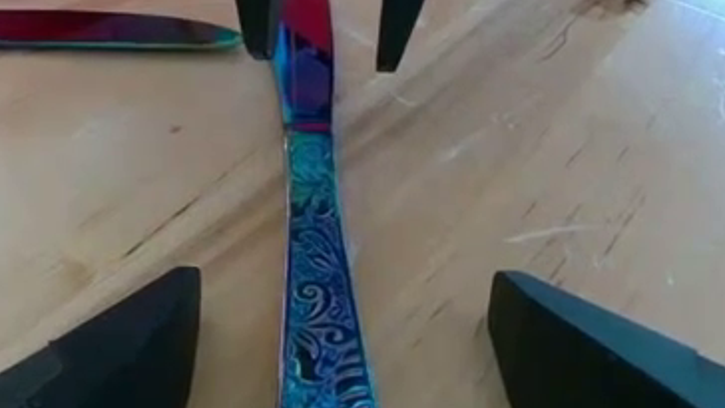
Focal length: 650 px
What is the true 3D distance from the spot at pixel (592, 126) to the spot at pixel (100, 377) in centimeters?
11.9
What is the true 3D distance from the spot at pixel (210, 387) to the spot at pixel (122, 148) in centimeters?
6.0
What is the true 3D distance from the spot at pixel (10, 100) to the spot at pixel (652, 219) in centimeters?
13.6
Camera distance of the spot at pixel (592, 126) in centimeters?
14.8
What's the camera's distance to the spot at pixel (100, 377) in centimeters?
6.3
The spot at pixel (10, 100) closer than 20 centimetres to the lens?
Yes.
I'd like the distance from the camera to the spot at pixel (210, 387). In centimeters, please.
9.2
